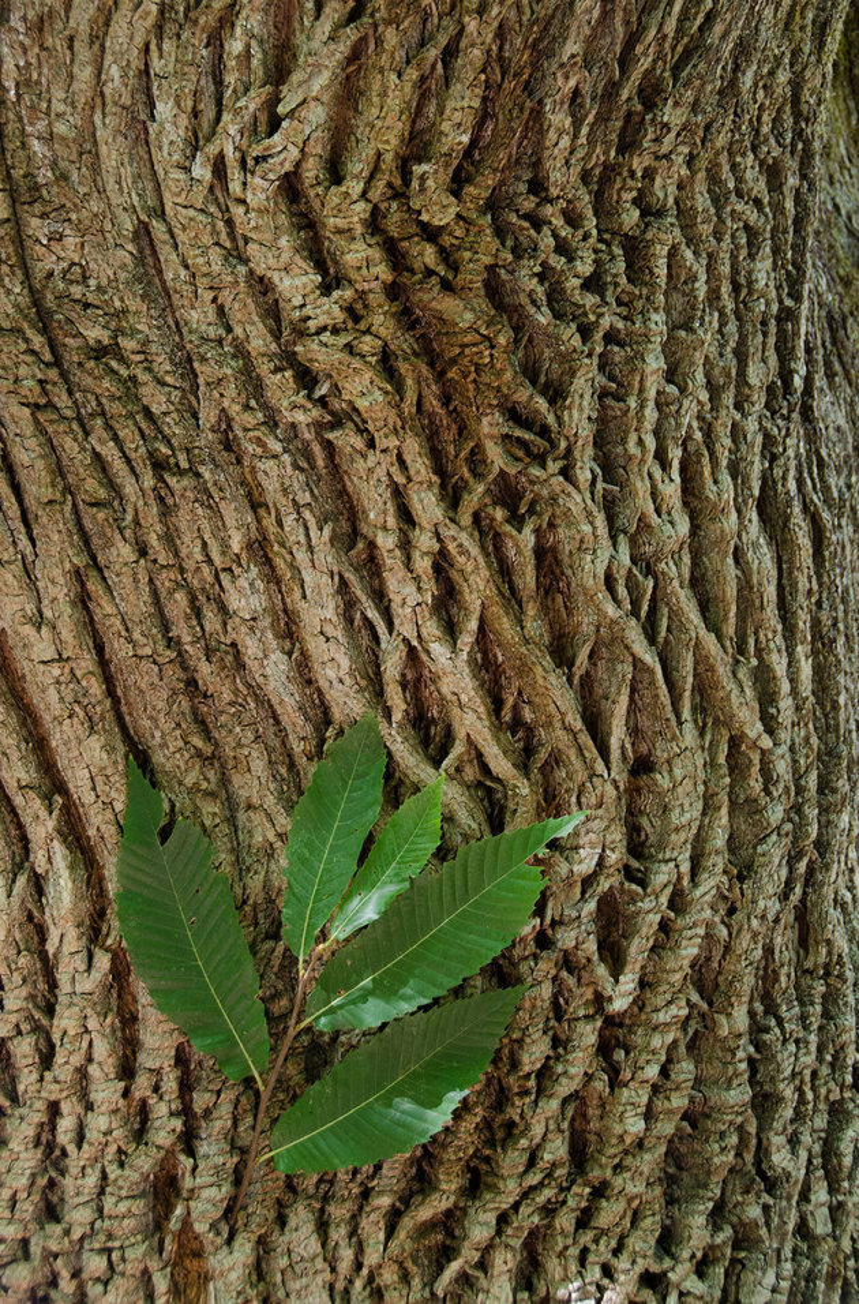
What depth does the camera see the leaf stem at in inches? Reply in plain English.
Around 20.7 inches.
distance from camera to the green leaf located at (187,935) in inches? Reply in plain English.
Around 20.2 inches.
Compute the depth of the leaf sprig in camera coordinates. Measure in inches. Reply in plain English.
The leaf sprig sits about 20.5 inches away.
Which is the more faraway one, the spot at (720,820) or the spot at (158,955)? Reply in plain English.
The spot at (720,820) sits farther back.
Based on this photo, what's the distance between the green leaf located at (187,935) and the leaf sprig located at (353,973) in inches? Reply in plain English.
~3.1 inches
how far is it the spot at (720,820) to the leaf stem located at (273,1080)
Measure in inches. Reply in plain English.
It comes to 10.7 inches.
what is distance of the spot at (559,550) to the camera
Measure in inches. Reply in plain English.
22.9 inches or so.
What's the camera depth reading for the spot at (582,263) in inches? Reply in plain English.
Roughly 22.4 inches from the viewpoint.
